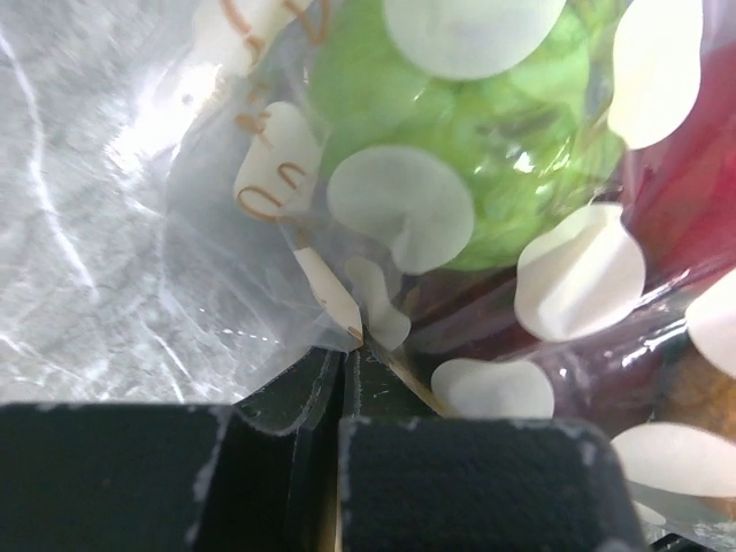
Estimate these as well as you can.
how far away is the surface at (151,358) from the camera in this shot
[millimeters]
approximately 162 mm
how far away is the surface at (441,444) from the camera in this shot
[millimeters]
approximately 32 mm
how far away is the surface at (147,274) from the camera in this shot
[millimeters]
approximately 150 mm
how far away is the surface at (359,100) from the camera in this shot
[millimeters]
approximately 113 mm
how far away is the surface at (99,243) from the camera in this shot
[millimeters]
approximately 143 mm
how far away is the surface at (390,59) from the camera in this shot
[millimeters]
approximately 107 mm
